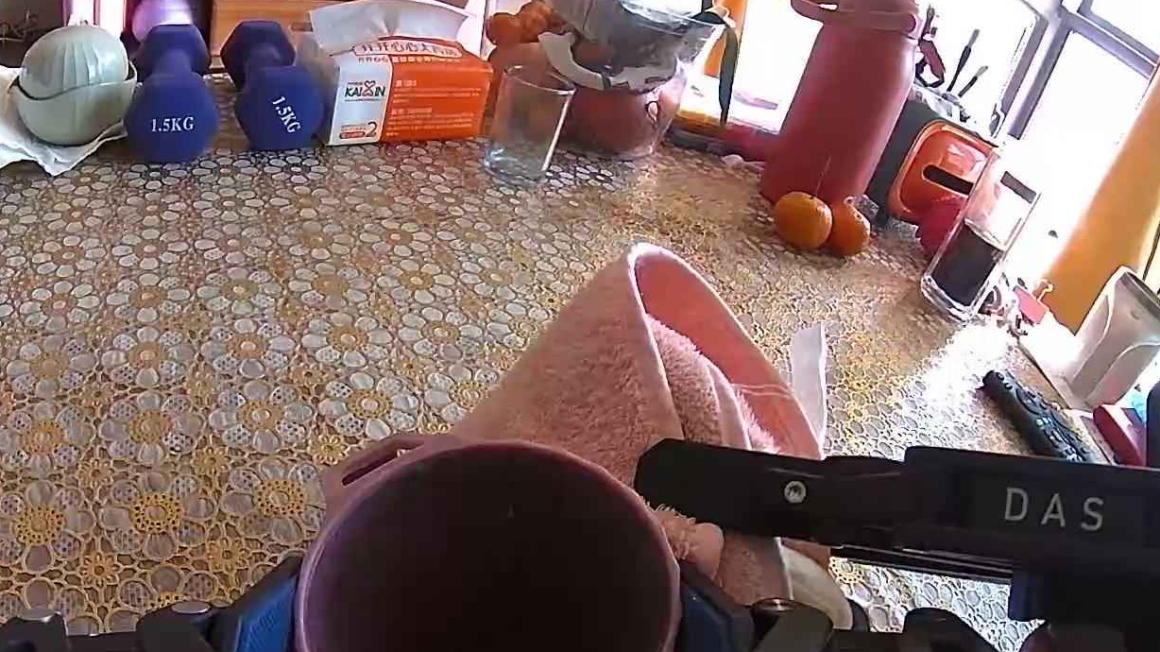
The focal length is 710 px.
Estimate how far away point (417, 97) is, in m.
0.494
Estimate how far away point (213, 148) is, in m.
0.460
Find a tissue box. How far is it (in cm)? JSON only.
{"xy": [408, 83], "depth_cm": 48.2}
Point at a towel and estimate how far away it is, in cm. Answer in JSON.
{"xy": [635, 357], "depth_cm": 17.9}
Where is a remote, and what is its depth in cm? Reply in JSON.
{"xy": [1036, 419], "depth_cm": 43.4}
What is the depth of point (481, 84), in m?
0.517
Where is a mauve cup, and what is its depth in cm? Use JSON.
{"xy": [488, 603], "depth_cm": 15.9}
